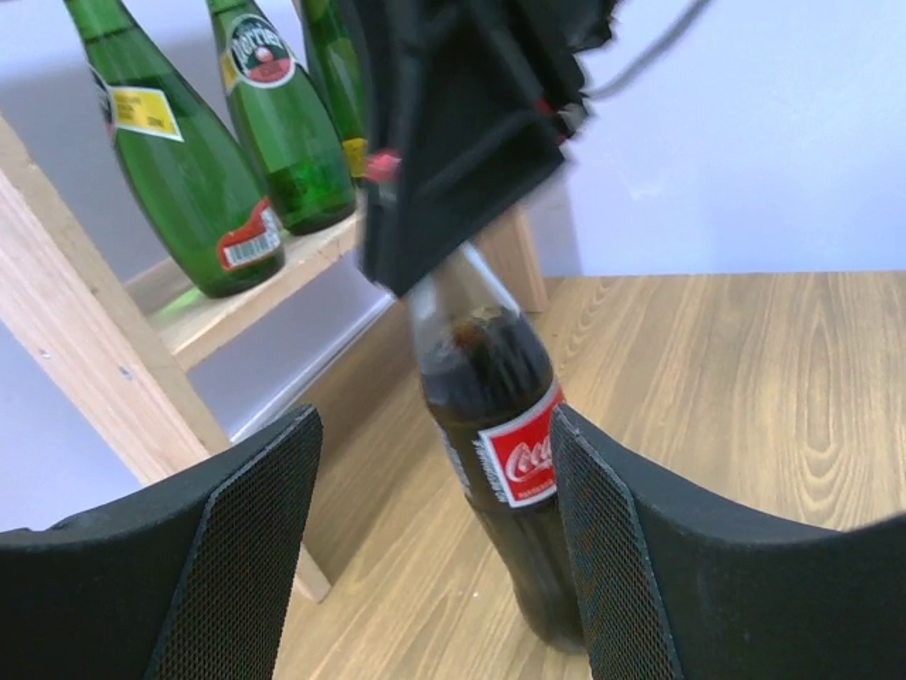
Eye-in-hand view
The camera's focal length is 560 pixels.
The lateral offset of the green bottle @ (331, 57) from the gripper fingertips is 4 in to the left.
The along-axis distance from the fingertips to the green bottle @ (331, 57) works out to 14 in.
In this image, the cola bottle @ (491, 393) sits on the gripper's right.
